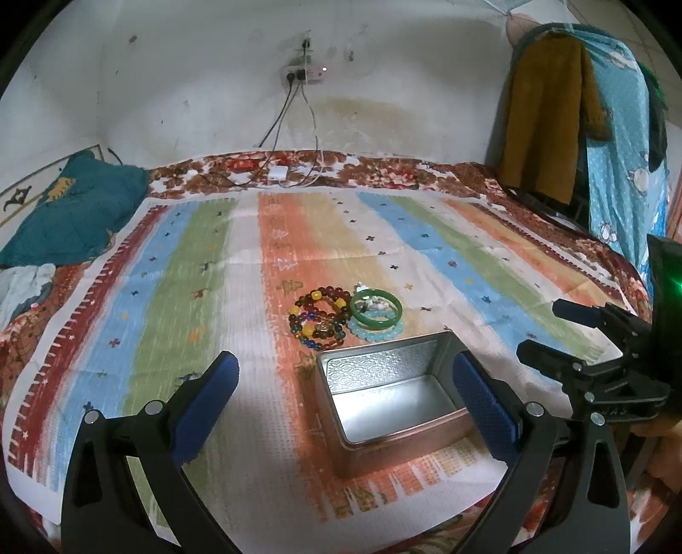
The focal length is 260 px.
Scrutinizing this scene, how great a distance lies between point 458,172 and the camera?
1.150 meters

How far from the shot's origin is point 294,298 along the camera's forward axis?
0.375 m

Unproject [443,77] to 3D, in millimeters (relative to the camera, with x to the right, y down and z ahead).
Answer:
(492, -1027, 949)

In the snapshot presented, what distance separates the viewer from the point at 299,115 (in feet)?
3.103

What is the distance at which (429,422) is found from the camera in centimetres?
16.1

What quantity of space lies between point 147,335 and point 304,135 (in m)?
1.028

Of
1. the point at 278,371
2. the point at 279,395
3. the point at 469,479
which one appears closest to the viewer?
the point at 469,479

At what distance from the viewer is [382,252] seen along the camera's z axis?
1.707 feet

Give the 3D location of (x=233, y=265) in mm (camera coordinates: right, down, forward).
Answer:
(-195, -28, 428)

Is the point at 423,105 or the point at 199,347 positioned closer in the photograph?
the point at 199,347

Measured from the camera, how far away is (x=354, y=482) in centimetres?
17.1

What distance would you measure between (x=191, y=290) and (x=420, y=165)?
1.159 meters

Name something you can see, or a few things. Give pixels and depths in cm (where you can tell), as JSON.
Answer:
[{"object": "open tin box", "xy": [384, 396], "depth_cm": 25.2}, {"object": "dark beaded bracelet", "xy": [318, 315]}, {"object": "green bangle", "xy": [377, 308]}, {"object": "pale blue bead bracelet", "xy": [375, 335]}, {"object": "striped cloth", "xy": [179, 272], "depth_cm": 39.2}]

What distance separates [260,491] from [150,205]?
0.833 m

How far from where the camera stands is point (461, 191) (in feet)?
3.524

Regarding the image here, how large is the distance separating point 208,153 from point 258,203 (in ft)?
1.794

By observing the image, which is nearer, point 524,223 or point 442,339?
point 442,339

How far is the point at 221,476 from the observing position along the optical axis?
15.4cm
